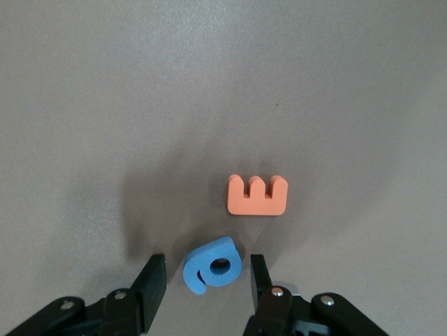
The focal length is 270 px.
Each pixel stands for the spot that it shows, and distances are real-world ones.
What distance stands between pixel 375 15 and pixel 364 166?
0.080m

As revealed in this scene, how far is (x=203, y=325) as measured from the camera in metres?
0.167

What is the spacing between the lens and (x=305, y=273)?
166 mm

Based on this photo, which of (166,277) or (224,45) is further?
(166,277)

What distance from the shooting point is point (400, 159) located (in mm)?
156

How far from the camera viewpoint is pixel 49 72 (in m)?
0.131

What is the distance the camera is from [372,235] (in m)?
0.164

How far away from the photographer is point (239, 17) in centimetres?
13.4

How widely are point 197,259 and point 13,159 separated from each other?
0.354 ft

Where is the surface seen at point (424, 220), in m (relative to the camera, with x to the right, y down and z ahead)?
(0.124, 0.032, 0.165)

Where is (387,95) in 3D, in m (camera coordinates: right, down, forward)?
(0.090, -0.040, 0.148)

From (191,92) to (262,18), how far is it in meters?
0.051

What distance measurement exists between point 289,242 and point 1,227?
158 millimetres

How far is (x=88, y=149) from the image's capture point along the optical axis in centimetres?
14.0

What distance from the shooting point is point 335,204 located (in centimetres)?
15.8

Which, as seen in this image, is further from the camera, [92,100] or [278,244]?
[278,244]

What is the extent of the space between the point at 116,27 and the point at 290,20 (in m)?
0.085

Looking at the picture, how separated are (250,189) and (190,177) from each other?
33mm

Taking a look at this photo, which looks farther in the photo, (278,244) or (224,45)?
(278,244)

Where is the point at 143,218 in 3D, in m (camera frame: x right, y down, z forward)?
(-0.044, 0.028, 0.150)

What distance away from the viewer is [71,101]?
13.5cm
